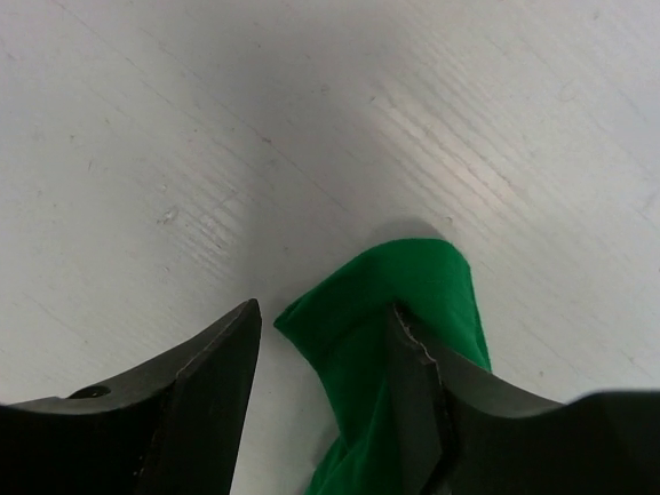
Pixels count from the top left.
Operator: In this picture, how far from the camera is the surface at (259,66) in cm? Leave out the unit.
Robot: 12.9
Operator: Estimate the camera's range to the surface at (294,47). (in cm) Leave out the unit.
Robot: 12.7
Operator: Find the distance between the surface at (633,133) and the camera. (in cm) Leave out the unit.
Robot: 13.2
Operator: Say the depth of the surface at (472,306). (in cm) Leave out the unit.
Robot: 14.6
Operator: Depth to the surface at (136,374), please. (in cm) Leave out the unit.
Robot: 8.7
